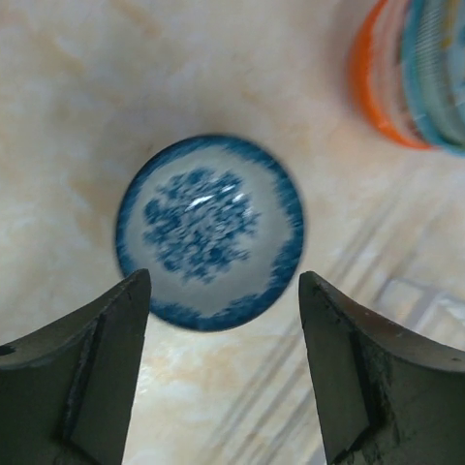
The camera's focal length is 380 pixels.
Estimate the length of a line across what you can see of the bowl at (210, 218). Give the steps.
Actual span ~ 11.8 cm
Edge pixels: (154, 157), (268, 307)
Apparent span = sqrt((268 - 154)**2 + (307 - 157)**2) = 188 px
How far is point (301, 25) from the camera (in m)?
0.278
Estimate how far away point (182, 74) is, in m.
0.256
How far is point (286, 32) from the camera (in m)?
0.275
